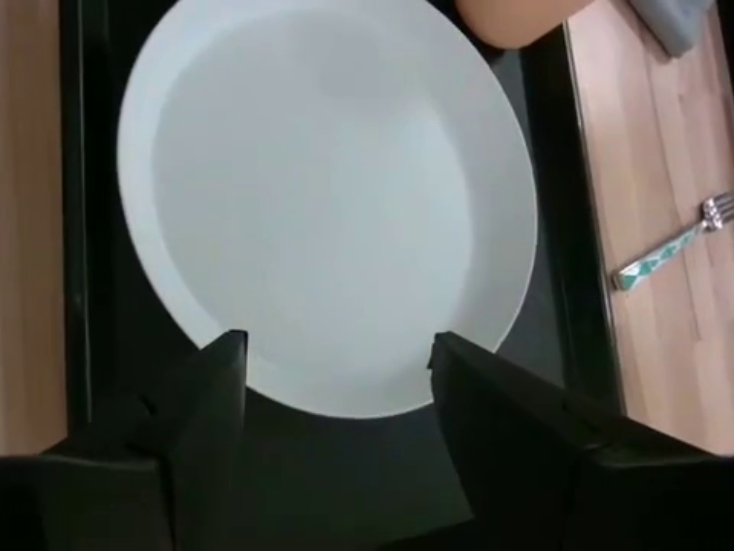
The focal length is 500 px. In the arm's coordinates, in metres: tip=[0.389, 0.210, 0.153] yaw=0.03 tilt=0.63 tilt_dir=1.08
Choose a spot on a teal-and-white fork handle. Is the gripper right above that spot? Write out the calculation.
Teal-and-white fork handle: at (630, 276)
Going straight down, the gripper lands at: (218, 361)
Gap right in the image ≈ 0.329 m
Gap up in the image ≈ 0.067 m
Image right, in the arm's axes = (cos(yaw), sin(yaw)) = (cos(0.03), sin(0.03)) = (1.000, 0.030)
Image up, in the arm's axes = (-sin(yaw), cos(yaw)) = (-0.030, 1.000)
Move = gap right · image right + gap up · image up = 0.329 · (1.000, 0.030) + 0.067 · (-0.030, 1.000) = (0.327, 0.077) m
Target = tip + move = (0.389, 0.210) + (0.327, 0.077) = (0.716, 0.287) m
Length of the move = √(0.327² + 0.077²) = 0.336 m
Lined up (within 0.02 m)? 0.336 ≥ 0.02, so no
